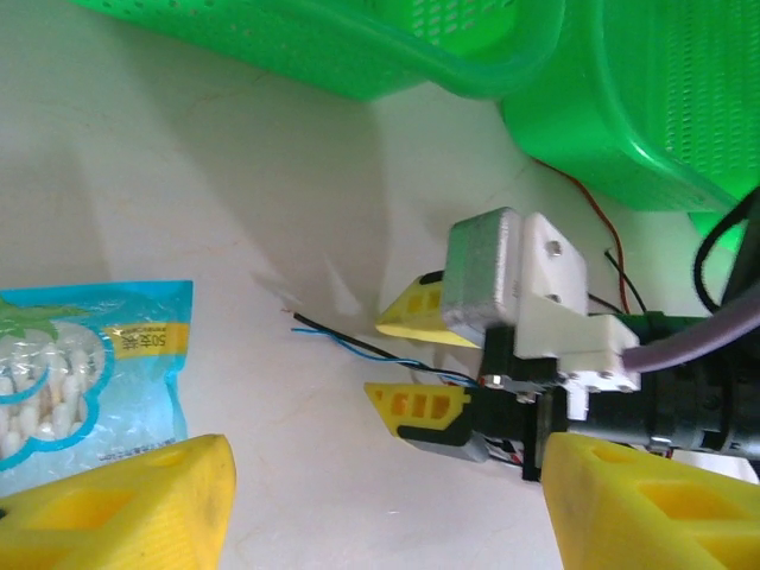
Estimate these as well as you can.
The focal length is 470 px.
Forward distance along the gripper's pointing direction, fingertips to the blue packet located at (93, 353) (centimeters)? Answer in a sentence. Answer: Along the tool axis, the blue packet located at (93, 353) sits beyond the tool tip by 7.9 cm.
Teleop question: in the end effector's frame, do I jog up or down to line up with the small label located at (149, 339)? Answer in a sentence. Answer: For pointing at the small label located at (149, 339), the required vertical shift in the end effector's frame is down.
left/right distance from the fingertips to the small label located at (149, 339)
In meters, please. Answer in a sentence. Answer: The lateral shift required before the jaws line up with the small label located at (149, 339) is 0.096 m to the left.
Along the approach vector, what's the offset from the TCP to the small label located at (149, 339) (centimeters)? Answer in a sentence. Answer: The approach depth from the fingertips to the small label located at (149, 339) is about 8.9 cm.
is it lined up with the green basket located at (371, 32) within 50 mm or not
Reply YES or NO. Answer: NO.
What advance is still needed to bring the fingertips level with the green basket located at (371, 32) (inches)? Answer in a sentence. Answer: Moving straight along its axis, the tool tip reaches the level of the green basket located at (371, 32) after 4.4 in.
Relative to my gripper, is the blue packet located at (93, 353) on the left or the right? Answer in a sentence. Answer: The blue packet located at (93, 353) lies to the gripper's left.
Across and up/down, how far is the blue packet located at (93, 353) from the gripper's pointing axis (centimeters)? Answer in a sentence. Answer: Aligning the claw with the blue packet located at (93, 353) in the gripper's frame takes 11.2 cm to the left and 2.9 cm down.
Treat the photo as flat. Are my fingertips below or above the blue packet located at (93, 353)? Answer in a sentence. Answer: In the photo, the fingertips are below the blue packet located at (93, 353).
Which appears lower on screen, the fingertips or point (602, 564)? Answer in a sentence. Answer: In the 2D image, point (602, 564) appears lower than the fingertips.
